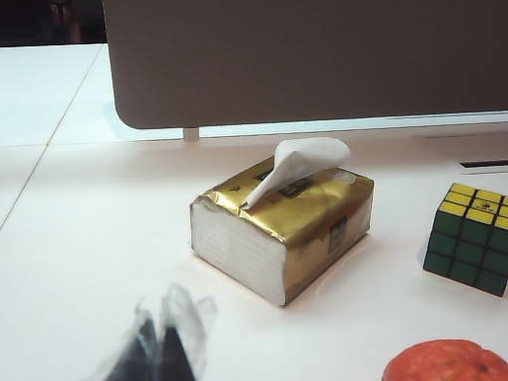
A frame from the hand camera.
Prompt: Sorting objects by depth in ascending order, with depth measured from the camera, which comes last, the cube at (471, 238) or the orange at (448, 369)?
Response: the cube

Prompt: If a rail moved the gripper sideways until it reached the orange at (448, 369), would it carry the gripper right or left in the camera image?
Response: right

Prompt: Suppose the robot wants the orange at (448, 369) dead centre in its view. Should it rotate the camera right or left?
Response: right

Prompt: Assuming identical actual sizes, which would cover fewer pixels: the orange at (448, 369) or the cube at (471, 238)?
Response: the cube

Prompt: Suppose the gripper picks items starting from the bottom of the frame and working up. Which of the cube at (471, 238) or the orange at (448, 369) does it pick first?
Response: the orange

Prompt: Would pushing the cube at (471, 238) toward the gripper mean moving it rightward in the camera's view?
Response: no

